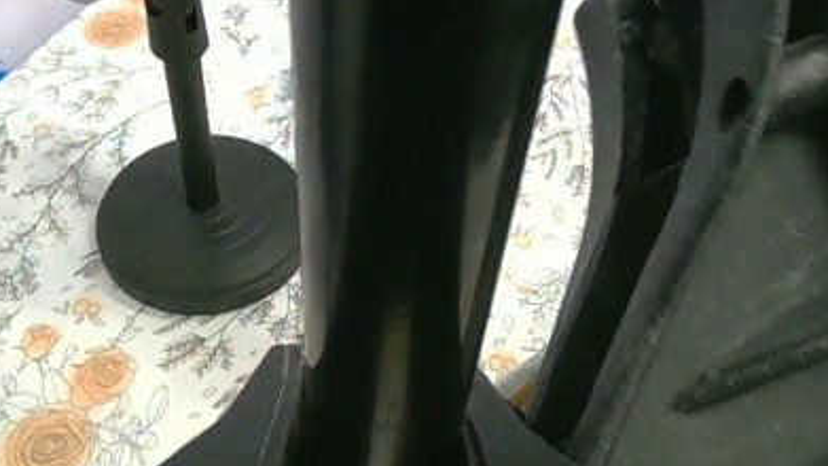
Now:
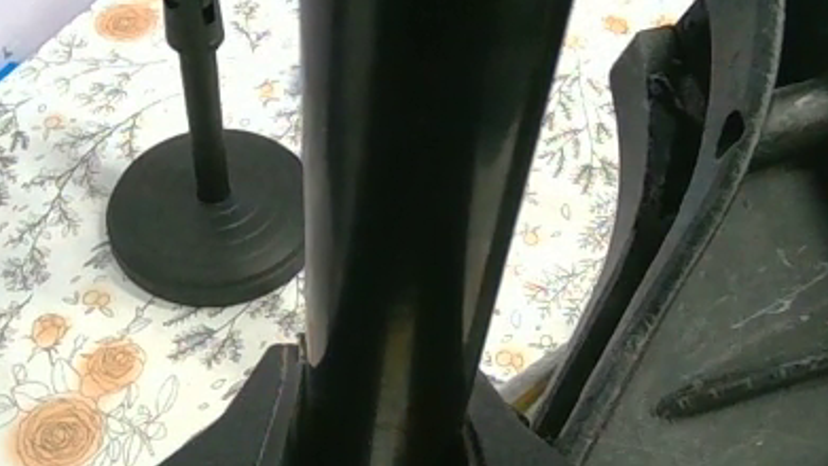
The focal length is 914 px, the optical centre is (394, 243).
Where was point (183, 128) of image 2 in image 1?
[170, 136]
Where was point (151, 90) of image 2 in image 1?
[140, 97]
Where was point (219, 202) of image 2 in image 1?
[208, 209]
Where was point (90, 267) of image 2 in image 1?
[79, 277]
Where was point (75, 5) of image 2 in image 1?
[62, 13]
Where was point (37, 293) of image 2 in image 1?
[26, 303]
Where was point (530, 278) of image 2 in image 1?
[522, 281]
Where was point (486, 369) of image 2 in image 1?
[483, 369]
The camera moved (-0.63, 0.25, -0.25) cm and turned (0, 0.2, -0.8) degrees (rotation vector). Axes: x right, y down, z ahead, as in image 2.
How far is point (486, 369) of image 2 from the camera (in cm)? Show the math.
Same point in image 1: (483, 369)
Lens distortion: small
Without the rotation = (483, 369) rotated by (0, -0.2, 0.8) degrees = (478, 370)
Disparity in x = 478 − 486 = -8 px, too small to triangulate
Depth by eye ≈ 44.4 cm
